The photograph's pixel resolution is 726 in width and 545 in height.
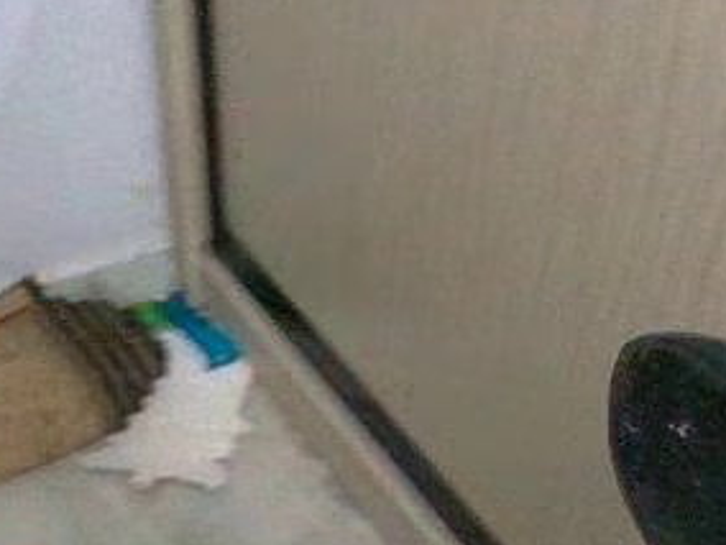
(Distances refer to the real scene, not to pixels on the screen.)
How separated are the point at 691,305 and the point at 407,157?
278 millimetres

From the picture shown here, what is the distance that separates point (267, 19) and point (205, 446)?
1.466ft

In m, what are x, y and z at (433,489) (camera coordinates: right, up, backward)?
(0.062, -0.197, -0.955)

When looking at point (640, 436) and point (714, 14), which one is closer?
point (640, 436)

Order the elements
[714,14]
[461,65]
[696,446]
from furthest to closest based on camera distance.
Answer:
[461,65] > [714,14] > [696,446]

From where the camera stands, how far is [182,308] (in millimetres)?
1262

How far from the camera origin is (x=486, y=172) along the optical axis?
743 millimetres

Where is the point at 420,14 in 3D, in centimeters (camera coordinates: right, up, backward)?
(3.9, 18.2, -75.1)

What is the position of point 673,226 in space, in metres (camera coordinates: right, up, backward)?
(0.170, 0.025, -0.608)

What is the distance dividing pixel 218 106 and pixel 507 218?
1.560 feet

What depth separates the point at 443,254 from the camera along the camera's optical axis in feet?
2.698

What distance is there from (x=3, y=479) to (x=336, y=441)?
1.145 feet

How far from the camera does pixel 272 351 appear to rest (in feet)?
3.731

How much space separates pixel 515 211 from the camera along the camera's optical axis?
0.728 metres

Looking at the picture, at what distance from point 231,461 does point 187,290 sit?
0.270 meters

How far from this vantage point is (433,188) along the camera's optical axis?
31.77 inches

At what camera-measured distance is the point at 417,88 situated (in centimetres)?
78.4

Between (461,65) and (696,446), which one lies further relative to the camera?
(461,65)

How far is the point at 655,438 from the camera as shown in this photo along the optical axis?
3.82 inches

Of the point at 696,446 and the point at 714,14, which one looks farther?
the point at 714,14

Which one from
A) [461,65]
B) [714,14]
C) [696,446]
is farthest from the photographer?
[461,65]

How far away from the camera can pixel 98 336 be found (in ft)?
3.764

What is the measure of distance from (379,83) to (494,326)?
208 millimetres
